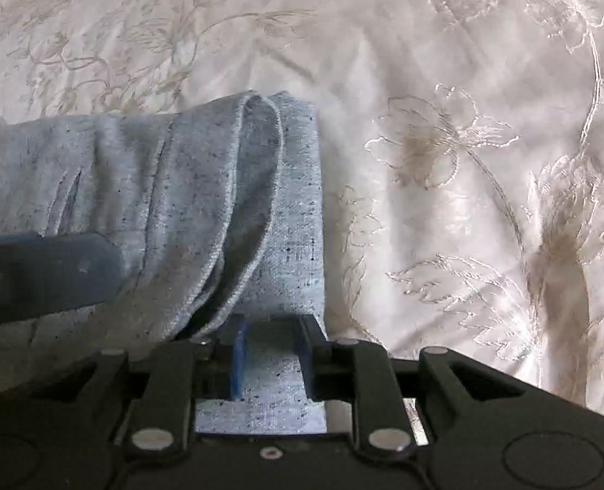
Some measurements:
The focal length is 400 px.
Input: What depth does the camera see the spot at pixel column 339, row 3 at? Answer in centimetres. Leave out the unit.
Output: 29.0
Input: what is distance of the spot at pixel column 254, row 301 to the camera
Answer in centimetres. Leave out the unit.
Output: 15.9
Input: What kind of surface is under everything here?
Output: It is a shiny, cream-coloured fabric cover with a stitched flower and leaf pattern.
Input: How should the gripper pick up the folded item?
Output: Pinch all the layers gently and lift slowly
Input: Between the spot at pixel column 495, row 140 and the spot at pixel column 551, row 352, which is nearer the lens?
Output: spot at pixel column 551, row 352
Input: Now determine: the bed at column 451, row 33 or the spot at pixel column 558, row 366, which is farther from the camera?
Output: bed at column 451, row 33
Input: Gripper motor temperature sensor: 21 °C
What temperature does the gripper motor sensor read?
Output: The gripper motor sensor reads 21 °C.
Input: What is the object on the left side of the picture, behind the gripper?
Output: A folded grey cloth
